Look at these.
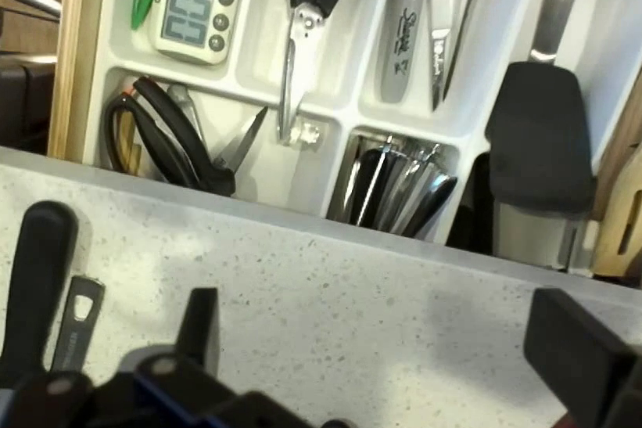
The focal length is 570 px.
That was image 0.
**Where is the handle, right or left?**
left

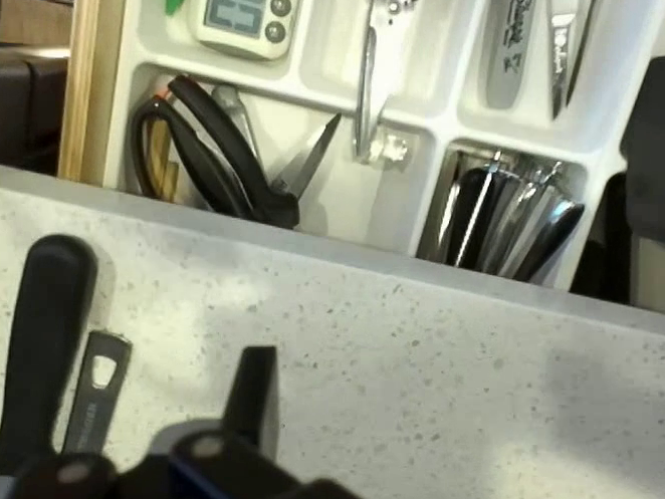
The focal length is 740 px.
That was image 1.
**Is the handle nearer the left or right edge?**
left

